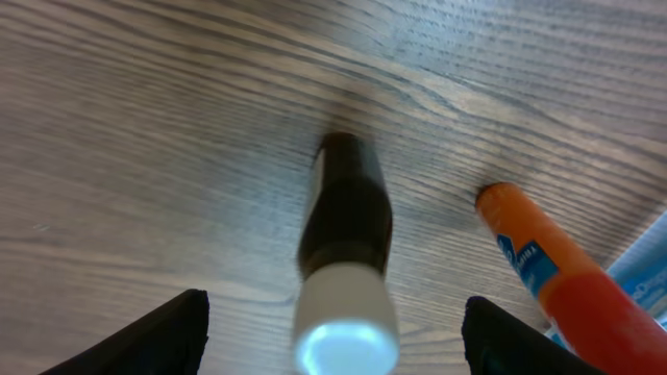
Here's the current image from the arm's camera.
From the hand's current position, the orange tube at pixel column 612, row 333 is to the right.
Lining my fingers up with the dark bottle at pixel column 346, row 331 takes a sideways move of 0.4 cm right.
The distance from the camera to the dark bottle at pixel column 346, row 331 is 8.3 cm.
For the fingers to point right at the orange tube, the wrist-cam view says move down.
